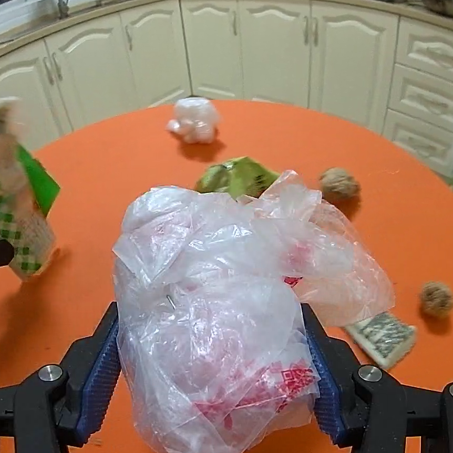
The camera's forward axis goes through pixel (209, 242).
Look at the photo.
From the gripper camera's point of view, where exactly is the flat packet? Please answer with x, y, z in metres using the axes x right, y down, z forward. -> (0.096, 0.059, 0.152)
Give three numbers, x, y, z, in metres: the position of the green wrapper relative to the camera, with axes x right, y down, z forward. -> (0.021, -0.035, 0.225)
